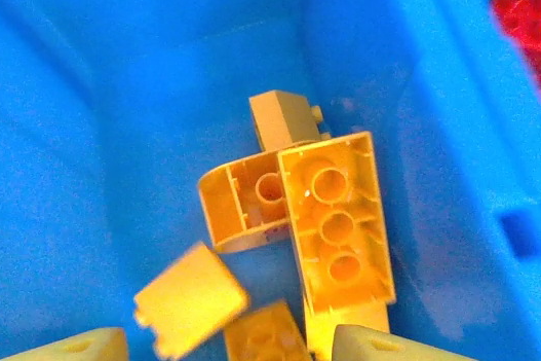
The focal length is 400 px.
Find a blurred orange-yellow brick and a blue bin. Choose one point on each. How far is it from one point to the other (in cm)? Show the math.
Blurred orange-yellow brick: at (188, 300), depth ~ 16.8 cm
Blue bin: at (12, 155), depth ~ 14.8 cm
Difference across the image ~ 8.6 cm
Depth difference = 16.8 - 14.8 = 2.0 cm
Distance = sqrt(difference across the image**2 + depth difference**2) = sqrt(8.6**2 + 2.0**2) = 8.8 cm
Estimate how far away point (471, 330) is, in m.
0.102
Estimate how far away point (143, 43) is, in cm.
23.3
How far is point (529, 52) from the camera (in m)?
0.189
